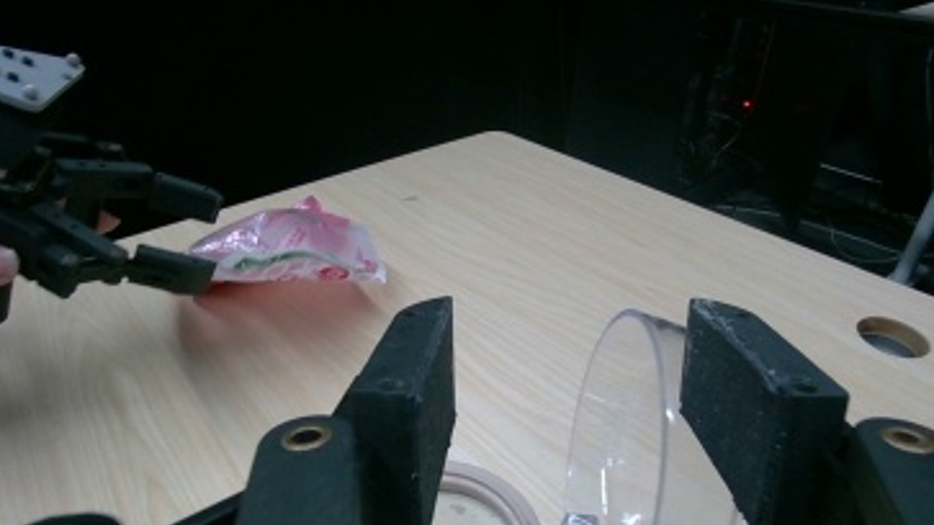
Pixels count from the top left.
Sanity check: how long is the bag really, in cm? Answer in JSON. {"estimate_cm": 12.8}
